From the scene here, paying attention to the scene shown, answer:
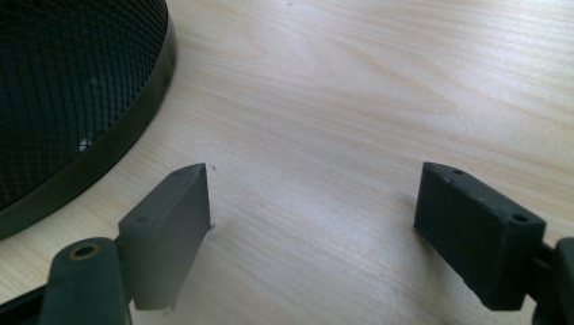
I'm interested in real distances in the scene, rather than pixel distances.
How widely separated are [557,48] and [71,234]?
23.9 cm

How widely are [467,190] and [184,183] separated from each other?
0.07m

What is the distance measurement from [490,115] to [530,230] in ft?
0.28

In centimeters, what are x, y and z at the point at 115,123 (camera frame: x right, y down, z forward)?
(-7.3, -1.6, 12.5)

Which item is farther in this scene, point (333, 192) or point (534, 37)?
point (534, 37)

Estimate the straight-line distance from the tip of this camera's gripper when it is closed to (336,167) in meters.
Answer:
0.02

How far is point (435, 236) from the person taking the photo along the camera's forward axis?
3.35 inches

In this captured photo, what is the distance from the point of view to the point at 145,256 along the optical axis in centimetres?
6.2

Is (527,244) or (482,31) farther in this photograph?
(482,31)

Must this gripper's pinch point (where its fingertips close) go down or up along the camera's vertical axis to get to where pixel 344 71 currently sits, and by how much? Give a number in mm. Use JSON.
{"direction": "up", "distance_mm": 52}

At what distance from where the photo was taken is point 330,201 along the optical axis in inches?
4.62

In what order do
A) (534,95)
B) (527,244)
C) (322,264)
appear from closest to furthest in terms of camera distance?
1. (527,244)
2. (322,264)
3. (534,95)

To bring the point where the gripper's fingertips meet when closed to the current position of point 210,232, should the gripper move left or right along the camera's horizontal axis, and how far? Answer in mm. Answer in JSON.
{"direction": "left", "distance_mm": 39}

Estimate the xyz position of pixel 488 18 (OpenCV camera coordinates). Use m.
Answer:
(0.109, -0.078, 0.158)

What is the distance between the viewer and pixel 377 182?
0.12 m

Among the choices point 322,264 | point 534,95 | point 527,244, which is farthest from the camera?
point 534,95

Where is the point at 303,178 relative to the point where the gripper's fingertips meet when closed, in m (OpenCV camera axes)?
(-0.002, 0.000, 0.010)

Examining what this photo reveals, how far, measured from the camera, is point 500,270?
2.51 inches

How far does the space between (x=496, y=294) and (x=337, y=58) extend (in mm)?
122

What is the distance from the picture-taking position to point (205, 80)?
15.3 cm

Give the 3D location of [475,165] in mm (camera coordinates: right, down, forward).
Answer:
(76, 2, 118)

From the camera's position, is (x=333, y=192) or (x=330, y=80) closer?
(x=333, y=192)

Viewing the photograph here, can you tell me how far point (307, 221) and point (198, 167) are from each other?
1.91 inches

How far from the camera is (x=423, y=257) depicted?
10.5 cm

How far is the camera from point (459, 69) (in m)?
0.14

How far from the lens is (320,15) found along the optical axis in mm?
170

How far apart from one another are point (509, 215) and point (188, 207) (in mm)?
76
